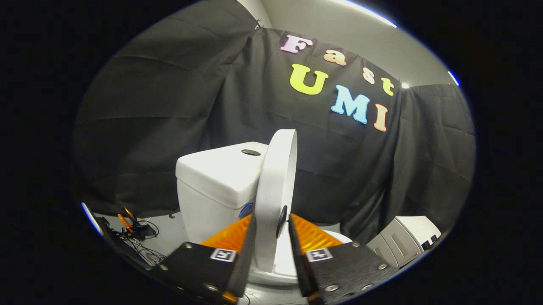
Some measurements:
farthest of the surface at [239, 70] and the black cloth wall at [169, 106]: surface at [239, 70]
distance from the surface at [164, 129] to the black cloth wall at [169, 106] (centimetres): 16.1
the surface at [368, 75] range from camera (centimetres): 93.8
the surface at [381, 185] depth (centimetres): 95.6
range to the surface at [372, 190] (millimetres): 1014
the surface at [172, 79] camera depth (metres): 0.495
